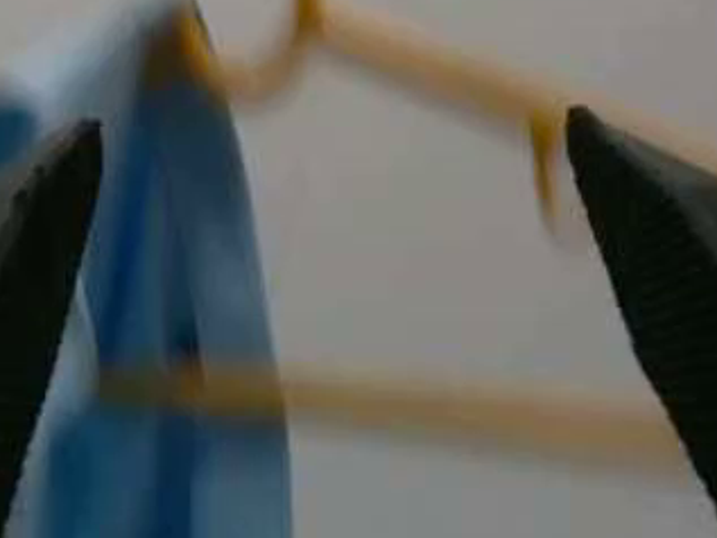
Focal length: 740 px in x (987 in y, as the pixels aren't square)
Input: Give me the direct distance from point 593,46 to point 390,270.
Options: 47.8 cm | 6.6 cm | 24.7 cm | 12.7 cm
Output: 24.7 cm
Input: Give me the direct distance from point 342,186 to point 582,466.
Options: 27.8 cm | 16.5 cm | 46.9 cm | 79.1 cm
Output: 27.8 cm
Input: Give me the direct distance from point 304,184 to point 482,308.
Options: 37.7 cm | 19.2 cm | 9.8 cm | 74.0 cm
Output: 19.2 cm
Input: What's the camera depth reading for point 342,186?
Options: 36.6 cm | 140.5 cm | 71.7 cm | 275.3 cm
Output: 71.7 cm
